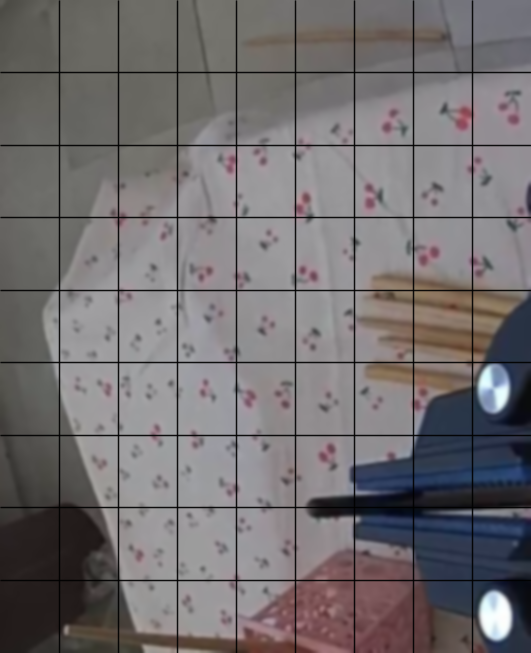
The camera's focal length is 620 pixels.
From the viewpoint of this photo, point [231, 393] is forty centimetres away.
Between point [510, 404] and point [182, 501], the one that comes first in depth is point [510, 404].
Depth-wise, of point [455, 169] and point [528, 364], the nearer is point [528, 364].
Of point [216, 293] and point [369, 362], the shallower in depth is point [369, 362].
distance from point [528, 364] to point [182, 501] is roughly forty-two centimetres
